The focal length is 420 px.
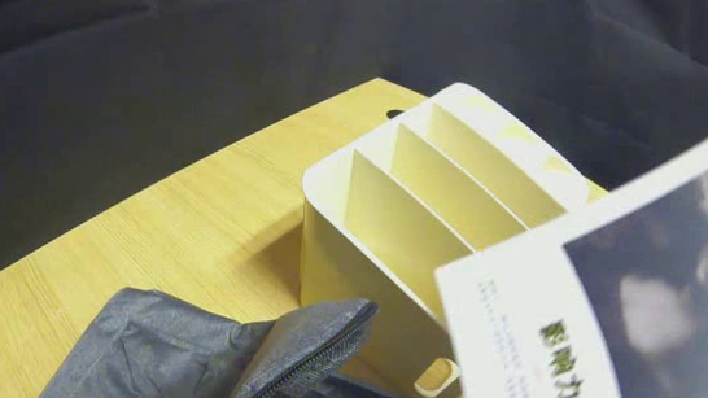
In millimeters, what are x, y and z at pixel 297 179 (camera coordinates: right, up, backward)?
(-89, 35, -660)

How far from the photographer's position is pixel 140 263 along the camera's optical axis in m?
0.48

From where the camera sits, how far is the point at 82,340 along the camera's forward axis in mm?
344

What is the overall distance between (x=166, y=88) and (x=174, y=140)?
106 millimetres

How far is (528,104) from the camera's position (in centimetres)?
125.7

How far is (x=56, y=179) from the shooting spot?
0.43 metres

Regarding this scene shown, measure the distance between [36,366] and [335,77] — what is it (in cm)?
77.7

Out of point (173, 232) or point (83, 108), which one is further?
point (173, 232)

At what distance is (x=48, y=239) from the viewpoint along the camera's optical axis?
469 mm

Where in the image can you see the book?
(630, 340)

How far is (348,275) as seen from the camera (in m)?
0.38

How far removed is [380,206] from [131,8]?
37.1 centimetres

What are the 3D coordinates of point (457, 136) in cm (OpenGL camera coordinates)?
(14.5, 9.6, -55.3)

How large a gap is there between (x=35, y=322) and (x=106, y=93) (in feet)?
1.14

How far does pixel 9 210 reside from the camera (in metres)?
0.39

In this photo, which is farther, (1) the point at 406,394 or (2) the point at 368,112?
(2) the point at 368,112

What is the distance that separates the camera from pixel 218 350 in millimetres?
377

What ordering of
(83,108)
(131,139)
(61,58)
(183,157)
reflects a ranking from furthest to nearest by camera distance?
(183,157), (131,139), (83,108), (61,58)
